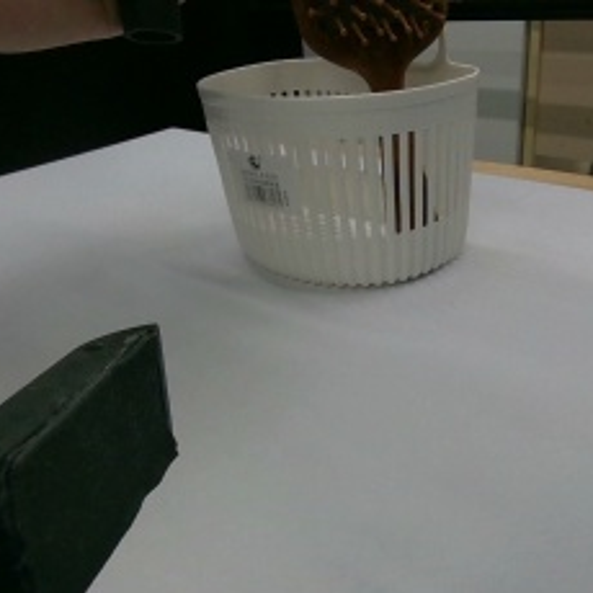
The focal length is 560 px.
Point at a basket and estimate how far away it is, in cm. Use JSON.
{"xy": [346, 161], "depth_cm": 26.8}
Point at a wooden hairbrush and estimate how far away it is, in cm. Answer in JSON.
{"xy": [367, 34], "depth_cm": 28.8}
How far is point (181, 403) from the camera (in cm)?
23.3
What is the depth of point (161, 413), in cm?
8.3
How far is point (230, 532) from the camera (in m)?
0.176
